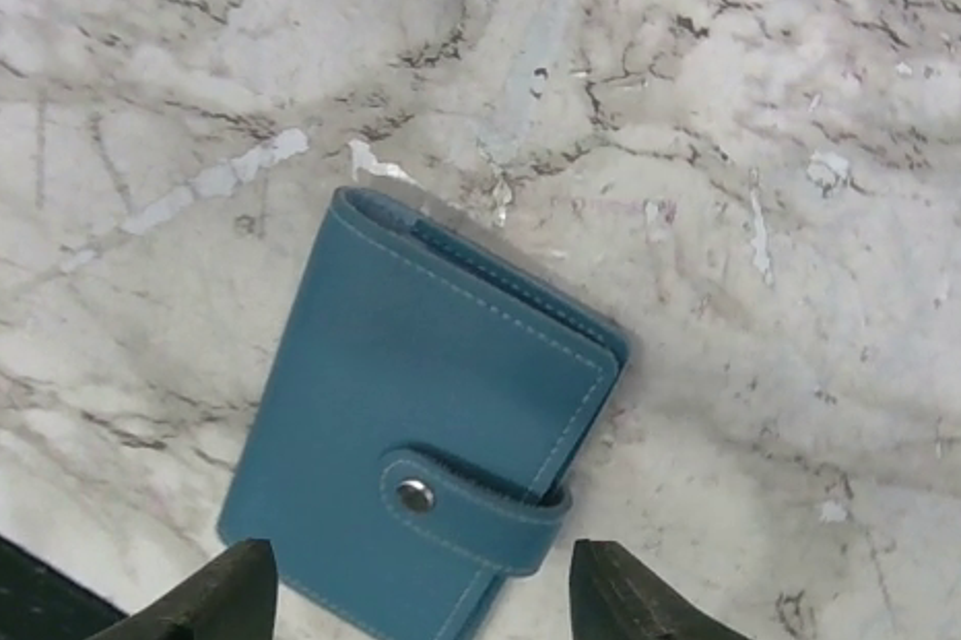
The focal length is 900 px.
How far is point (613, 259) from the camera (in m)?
0.20
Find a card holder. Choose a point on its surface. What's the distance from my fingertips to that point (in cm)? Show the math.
Where the fingertips would meet: pixel (425, 558), depth ≈ 14.9 cm
Card holder: pixel (444, 368), depth ≈ 20.1 cm
Forward = object depth - fingertip depth = 20.1 - 14.9 = 5.2 cm
Right of the fingertips ≈ 0.2 cm
Down from the fingertips ≈ -3.6 cm
Distance = √(forward² + right² + down²) = √(5.2² + 0.2² + (-3.6)²) = 6.3 cm
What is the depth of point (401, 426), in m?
0.21
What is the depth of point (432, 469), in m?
0.21
